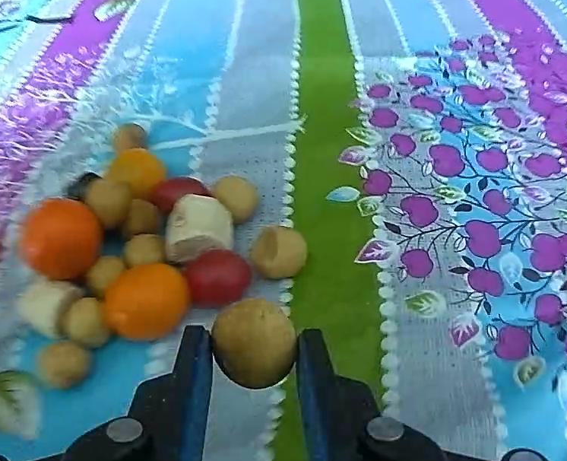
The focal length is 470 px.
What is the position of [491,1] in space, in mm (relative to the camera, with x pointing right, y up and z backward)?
(221, 236, -412)

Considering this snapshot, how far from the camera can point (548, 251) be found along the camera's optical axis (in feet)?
0.741

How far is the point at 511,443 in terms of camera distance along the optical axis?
157mm

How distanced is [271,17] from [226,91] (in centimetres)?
11.7

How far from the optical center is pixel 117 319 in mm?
197

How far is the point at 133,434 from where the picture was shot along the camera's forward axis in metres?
0.069

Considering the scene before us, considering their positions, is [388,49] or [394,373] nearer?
[394,373]

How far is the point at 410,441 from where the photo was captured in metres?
0.071

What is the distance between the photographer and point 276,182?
0.268 metres

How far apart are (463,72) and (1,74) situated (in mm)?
409

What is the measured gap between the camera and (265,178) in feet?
0.887

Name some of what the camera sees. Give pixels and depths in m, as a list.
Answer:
- small tan round fruit (254, 341): 0.109 m

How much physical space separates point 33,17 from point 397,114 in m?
0.418

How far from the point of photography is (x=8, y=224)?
10.05 inches

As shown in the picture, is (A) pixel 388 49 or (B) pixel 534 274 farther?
(A) pixel 388 49

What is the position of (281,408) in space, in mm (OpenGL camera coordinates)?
(0, -75, -187)

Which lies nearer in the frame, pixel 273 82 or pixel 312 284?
pixel 312 284

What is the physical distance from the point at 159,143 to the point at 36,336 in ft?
0.485
